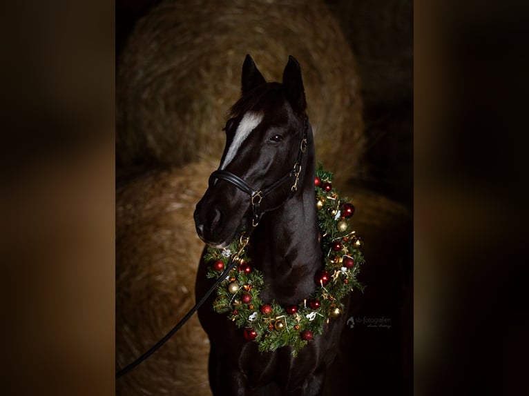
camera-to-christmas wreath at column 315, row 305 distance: 2.6 metres
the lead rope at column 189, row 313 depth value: 2.5 metres
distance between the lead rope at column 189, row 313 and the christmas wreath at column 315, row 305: 0.4 metres
